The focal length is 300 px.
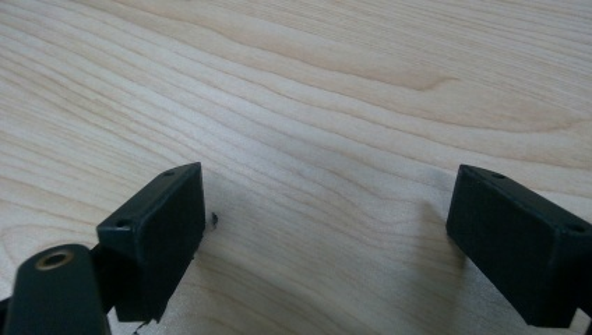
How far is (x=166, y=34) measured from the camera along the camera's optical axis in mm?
147

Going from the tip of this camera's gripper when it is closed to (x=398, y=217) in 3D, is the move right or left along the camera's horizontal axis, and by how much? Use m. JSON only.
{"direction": "right", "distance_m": 0.028}

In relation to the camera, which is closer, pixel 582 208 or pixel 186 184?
pixel 186 184

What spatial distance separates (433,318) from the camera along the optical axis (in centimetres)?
9.7

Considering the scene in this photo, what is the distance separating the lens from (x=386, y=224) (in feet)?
0.35

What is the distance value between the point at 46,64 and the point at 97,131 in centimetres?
4.9

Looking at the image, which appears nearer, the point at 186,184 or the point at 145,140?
the point at 186,184

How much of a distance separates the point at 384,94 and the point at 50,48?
157 millimetres

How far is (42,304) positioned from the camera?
0.05 metres

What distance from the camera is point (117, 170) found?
11.7cm

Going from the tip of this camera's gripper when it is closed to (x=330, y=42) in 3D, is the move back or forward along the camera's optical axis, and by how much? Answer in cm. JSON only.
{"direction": "forward", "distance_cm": 3.0}

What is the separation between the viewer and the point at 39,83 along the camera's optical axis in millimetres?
134

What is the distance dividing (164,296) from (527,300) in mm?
82

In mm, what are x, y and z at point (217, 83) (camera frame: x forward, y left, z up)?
(133, 34, 37)

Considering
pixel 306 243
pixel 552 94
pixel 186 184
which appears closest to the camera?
pixel 186 184

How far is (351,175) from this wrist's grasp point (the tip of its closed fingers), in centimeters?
1.3

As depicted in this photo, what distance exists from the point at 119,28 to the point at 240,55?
6.4 cm

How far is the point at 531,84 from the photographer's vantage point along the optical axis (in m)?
0.13

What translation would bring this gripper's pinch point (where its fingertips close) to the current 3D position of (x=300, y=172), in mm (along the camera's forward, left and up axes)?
(4, 7, 5)

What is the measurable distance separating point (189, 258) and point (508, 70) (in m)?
0.15

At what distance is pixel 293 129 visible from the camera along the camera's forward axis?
123 mm

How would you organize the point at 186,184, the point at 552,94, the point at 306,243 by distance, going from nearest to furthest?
the point at 186,184 < the point at 306,243 < the point at 552,94

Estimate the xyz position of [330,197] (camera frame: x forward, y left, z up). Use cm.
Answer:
(11.2, -1.3, -1.1)

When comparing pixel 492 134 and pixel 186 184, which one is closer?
pixel 186 184

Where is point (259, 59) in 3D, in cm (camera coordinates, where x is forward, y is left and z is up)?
(13.9, 1.7, 4.9)

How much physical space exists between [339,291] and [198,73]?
10.7 centimetres

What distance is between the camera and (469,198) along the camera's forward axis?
0.08 m
